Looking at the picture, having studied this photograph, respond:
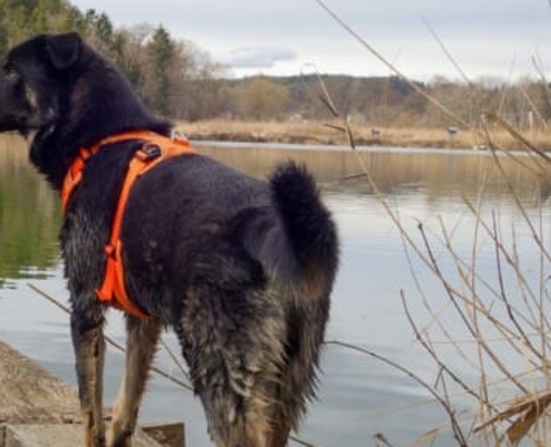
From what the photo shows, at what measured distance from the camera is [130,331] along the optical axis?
11.1 ft

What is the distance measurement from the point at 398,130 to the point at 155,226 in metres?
1.52

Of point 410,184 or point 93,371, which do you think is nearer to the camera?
point 93,371

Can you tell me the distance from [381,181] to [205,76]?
20.5 feet

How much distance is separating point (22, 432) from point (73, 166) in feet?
3.53

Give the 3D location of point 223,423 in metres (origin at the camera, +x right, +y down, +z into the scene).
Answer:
(-0.13, 0.48, 2.59)

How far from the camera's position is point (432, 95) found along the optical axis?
365 centimetres

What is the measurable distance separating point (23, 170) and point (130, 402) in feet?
82.9

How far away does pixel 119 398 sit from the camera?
3535 mm

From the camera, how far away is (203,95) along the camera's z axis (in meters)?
16.4

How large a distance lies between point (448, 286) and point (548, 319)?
39.0 inches

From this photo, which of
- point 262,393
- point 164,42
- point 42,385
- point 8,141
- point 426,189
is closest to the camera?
point 262,393

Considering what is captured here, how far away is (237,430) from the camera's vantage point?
2.57m

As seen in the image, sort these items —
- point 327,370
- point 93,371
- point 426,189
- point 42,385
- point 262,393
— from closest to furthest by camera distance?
point 262,393
point 93,371
point 42,385
point 327,370
point 426,189

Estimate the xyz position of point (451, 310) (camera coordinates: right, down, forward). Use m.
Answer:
(1.73, 0.87, 11.01)

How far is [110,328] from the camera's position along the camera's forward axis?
9264 millimetres

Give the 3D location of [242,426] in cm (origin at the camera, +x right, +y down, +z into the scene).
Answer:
(-8, 48, 257)

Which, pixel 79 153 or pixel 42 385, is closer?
pixel 79 153

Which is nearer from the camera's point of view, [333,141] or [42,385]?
[333,141]

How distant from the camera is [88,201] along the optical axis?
327cm

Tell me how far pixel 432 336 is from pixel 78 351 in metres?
6.66

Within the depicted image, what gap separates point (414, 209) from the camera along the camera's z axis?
51.2 ft

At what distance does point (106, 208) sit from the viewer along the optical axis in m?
3.21
